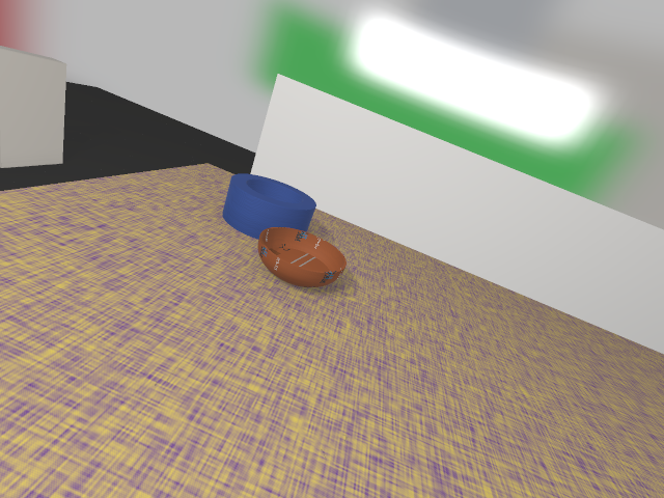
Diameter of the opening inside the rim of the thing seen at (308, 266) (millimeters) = 90
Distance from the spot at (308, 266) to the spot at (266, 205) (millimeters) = 85
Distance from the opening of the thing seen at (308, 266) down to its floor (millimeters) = 21
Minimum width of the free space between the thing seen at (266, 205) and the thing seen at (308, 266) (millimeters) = 12
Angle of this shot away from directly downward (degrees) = 69
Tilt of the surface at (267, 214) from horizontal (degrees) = 90
